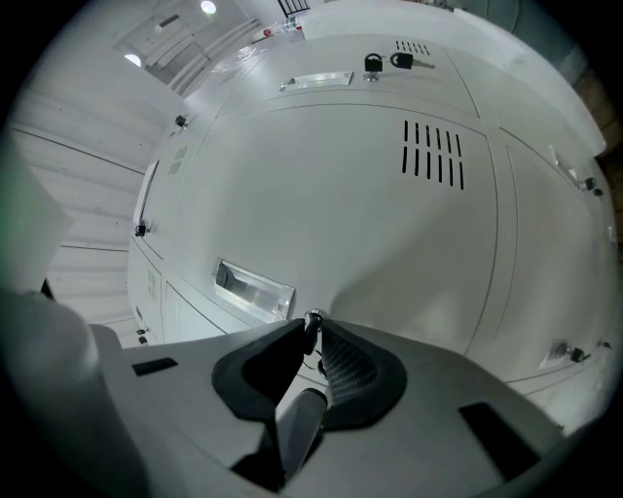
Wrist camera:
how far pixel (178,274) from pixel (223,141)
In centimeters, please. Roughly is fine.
Just about 22 centimeters.
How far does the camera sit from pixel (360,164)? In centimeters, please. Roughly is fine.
I'd say 11 centimeters.
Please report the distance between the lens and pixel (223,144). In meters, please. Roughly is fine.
That's 0.17 meters.
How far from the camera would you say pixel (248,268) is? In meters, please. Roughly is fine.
Estimated at 0.14 meters.
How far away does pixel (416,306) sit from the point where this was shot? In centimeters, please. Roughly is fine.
Roughly 10 centimeters.
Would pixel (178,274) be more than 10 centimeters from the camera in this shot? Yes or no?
yes
